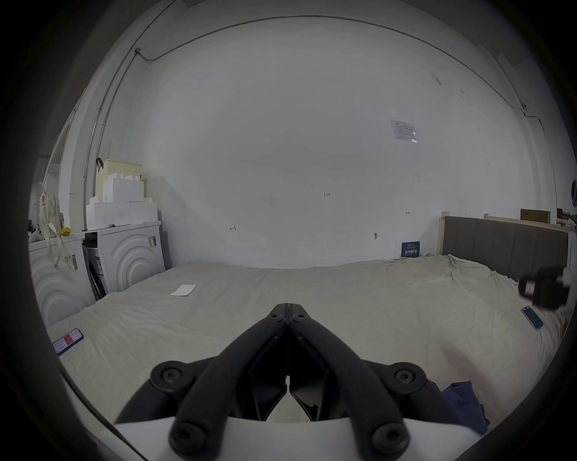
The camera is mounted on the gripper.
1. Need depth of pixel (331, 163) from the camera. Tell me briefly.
103.5 cm.
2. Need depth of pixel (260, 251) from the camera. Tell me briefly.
113.8 cm.
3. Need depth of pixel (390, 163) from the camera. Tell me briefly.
99.9 cm.
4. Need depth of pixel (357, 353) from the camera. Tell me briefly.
33.4 cm.
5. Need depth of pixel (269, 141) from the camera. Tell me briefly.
104.7 cm.
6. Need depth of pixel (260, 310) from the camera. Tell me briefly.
56.9 cm.
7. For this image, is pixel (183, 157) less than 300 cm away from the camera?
yep
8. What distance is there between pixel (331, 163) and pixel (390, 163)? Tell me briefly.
It comes to 43.6 cm.
